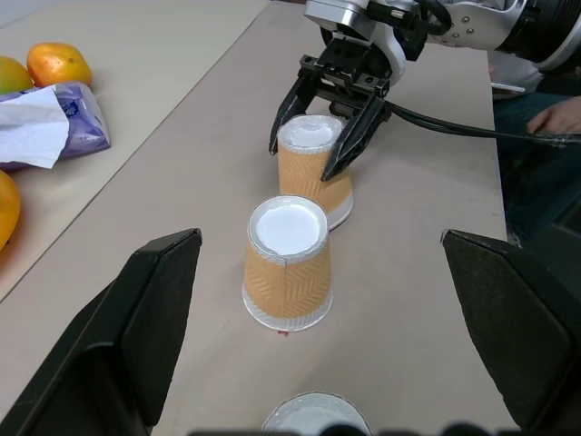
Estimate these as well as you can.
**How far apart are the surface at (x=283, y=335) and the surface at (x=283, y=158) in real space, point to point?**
13.5cm

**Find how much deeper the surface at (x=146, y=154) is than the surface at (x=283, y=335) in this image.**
13.5cm

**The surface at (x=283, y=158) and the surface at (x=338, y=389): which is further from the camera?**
the surface at (x=283, y=158)

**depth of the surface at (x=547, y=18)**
28.0cm

